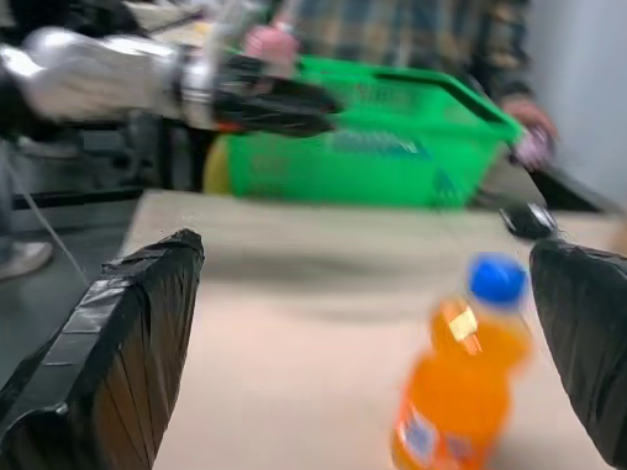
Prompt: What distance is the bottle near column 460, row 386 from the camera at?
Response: Approx. 25.7 centimetres.

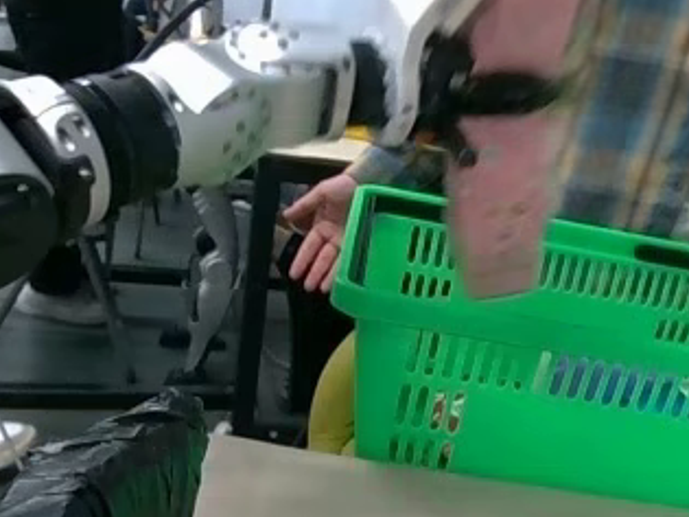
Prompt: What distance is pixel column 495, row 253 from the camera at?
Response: Approx. 47.9 centimetres.

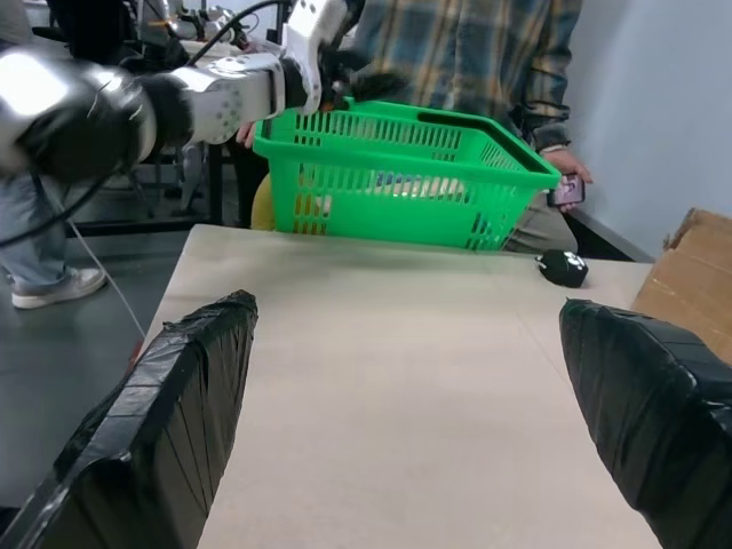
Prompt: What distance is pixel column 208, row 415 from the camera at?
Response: Approx. 7.1 centimetres.

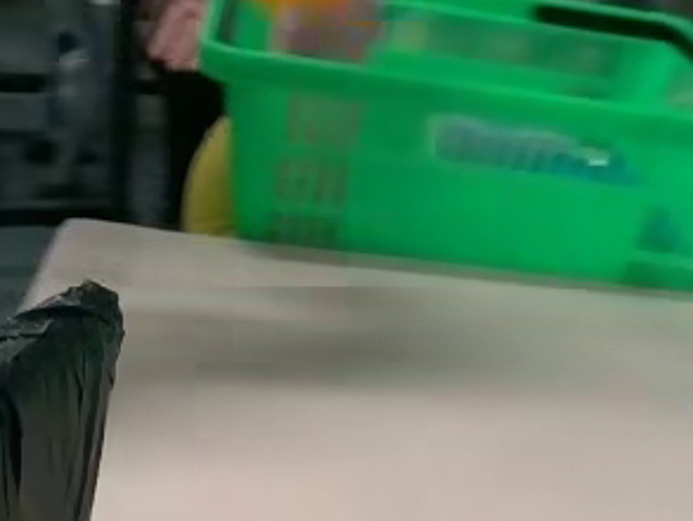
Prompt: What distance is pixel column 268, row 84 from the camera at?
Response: Approx. 54.4 centimetres.

